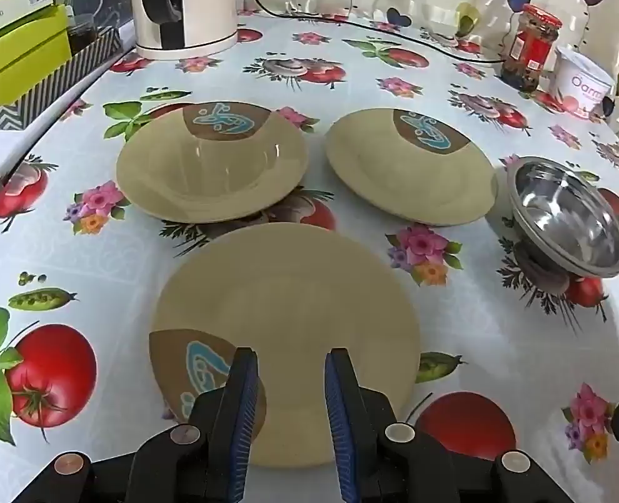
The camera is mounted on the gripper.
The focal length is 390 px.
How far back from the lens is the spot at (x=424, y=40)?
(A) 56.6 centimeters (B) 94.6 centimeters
(A) 56.6 centimeters
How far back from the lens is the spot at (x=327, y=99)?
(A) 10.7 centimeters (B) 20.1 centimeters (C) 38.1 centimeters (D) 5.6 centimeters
(C) 38.1 centimeters
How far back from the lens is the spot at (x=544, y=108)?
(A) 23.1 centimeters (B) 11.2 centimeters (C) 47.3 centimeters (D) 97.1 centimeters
(C) 47.3 centimeters
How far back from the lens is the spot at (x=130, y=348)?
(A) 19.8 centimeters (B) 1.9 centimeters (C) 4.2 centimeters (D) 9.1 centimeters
(A) 19.8 centimeters
